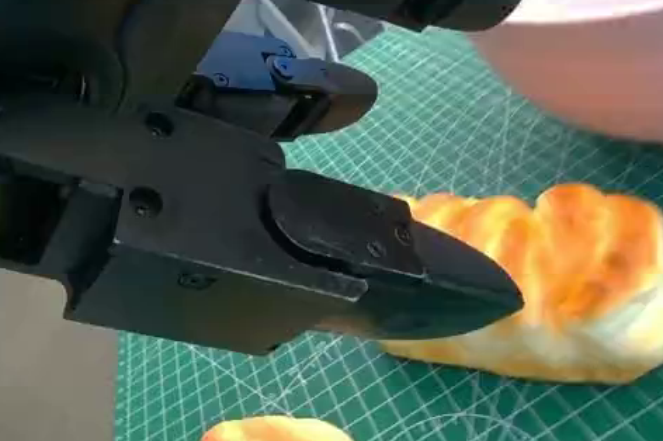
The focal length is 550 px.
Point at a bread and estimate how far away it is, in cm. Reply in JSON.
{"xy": [556, 281], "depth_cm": 15.9}
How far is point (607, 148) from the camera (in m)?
0.239
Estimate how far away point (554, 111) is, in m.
0.221
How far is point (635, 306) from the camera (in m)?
0.147
